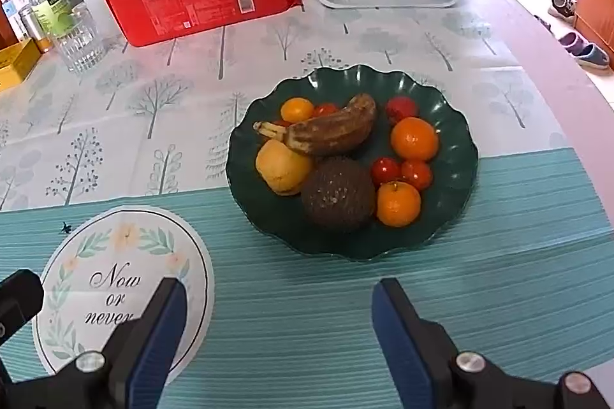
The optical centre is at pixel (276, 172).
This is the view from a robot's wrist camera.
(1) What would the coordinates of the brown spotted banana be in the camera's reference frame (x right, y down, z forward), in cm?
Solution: (4.4, -4.3, 31.9)
